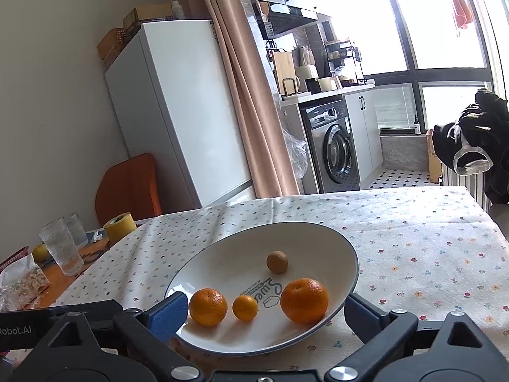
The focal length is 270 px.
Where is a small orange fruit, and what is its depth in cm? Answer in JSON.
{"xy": [304, 301], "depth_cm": 22.1}
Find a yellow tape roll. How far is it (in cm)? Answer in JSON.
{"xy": [121, 225], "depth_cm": 58.6}
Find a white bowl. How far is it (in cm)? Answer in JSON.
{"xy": [231, 266], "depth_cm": 34.3}
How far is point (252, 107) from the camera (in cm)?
118.7
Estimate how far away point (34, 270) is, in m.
0.458
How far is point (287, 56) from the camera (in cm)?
149.1
